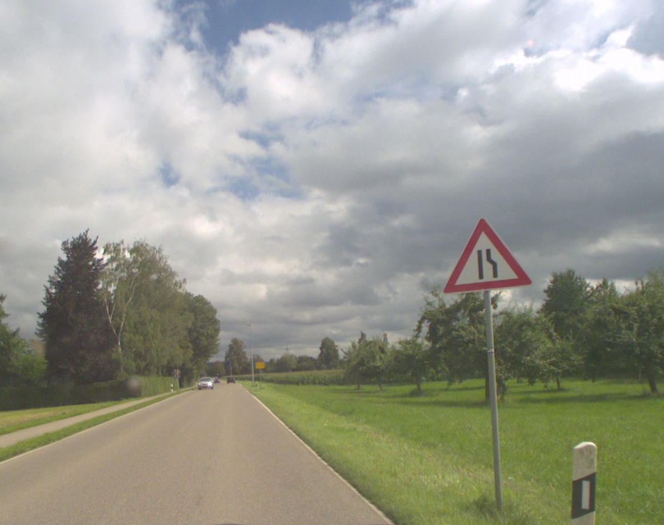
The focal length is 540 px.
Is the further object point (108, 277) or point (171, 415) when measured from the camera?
point (108, 277)

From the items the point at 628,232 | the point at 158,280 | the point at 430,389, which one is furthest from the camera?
the point at 158,280

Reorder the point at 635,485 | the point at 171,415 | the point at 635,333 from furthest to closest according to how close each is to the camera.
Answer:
the point at 635,333
the point at 171,415
the point at 635,485

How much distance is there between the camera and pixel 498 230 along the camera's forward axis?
6376mm

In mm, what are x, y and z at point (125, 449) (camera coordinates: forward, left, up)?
(10458, 4352, -3795)

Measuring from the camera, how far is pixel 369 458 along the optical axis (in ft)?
29.0

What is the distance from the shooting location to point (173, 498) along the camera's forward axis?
6.09 metres

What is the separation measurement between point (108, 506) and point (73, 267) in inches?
2491

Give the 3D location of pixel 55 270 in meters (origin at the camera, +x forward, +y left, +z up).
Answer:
(60.80, 32.83, -0.39)

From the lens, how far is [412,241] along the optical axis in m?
6.04

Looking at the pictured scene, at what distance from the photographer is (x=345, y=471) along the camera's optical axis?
7.92m

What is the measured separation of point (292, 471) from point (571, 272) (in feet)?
280

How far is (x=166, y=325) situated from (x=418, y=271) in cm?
7303

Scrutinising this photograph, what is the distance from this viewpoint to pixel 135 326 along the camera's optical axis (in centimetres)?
6970

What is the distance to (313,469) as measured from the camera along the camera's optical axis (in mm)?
8108

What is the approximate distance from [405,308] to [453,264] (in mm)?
638

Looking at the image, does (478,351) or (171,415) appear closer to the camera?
(171,415)

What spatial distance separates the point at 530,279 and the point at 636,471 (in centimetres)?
445

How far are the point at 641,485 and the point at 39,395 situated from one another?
209 ft

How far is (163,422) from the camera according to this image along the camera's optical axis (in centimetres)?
1690

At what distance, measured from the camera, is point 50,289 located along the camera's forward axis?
60.9m

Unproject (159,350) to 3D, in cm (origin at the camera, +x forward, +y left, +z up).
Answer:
(6454, 2156, -1039)

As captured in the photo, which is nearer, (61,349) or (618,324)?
(618,324)
